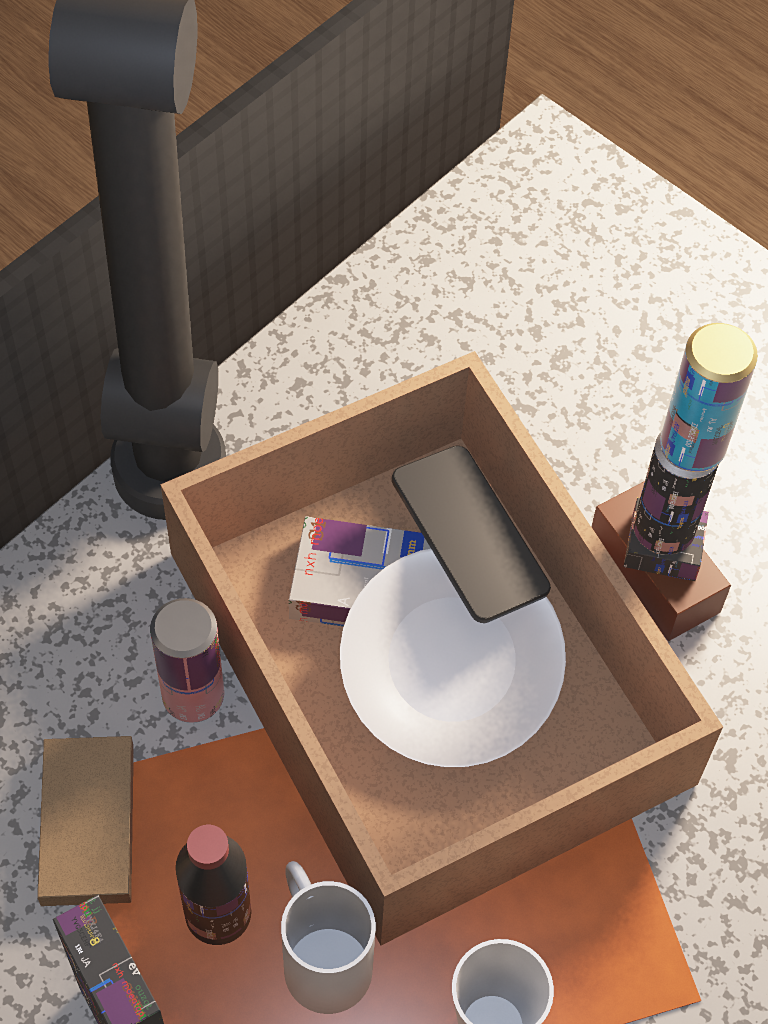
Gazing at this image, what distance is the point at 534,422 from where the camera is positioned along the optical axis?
179.0 cm

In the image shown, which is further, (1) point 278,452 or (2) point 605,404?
(2) point 605,404

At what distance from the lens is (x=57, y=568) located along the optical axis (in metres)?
1.701

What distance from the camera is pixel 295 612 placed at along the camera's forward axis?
5.454ft

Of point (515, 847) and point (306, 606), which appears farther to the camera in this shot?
point (306, 606)

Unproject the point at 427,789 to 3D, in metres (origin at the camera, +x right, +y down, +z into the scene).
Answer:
(0.036, 0.231, 1.599)

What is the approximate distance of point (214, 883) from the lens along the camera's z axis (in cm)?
142.7

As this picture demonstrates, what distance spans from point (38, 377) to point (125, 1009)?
599 mm

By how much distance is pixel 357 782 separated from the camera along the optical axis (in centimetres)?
160.1

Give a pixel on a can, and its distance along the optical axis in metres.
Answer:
(188, 659), 1.520 metres

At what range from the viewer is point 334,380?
1.808 m

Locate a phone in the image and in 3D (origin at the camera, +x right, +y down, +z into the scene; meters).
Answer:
(470, 534), at (0.073, 0.019, 1.628)

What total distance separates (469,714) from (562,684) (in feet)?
0.309

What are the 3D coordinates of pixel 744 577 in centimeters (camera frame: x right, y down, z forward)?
(32.1, 5.8, 171.3)

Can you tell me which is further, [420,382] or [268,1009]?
[420,382]

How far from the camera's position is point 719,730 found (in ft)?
4.954

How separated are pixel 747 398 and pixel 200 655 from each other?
23.87 inches

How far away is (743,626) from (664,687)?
6.56 inches

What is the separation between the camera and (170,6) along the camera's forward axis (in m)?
1.285
